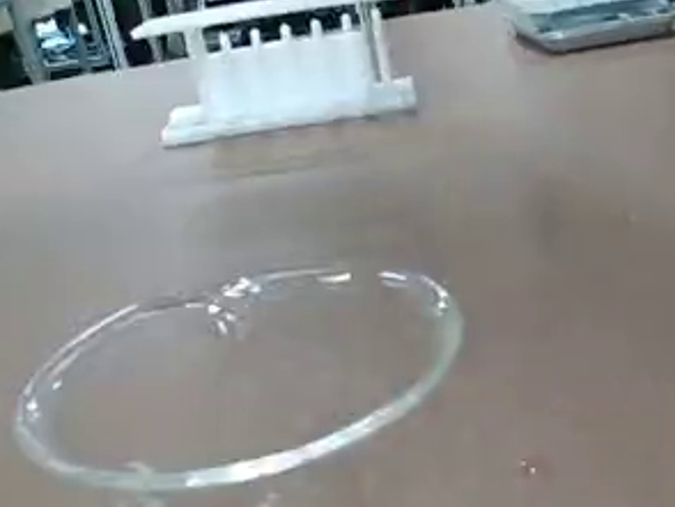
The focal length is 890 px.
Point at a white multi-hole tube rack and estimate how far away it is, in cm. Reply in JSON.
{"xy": [313, 76], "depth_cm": 75.8}
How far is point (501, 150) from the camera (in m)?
0.608
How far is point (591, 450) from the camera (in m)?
0.283
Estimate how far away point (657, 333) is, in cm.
34.6
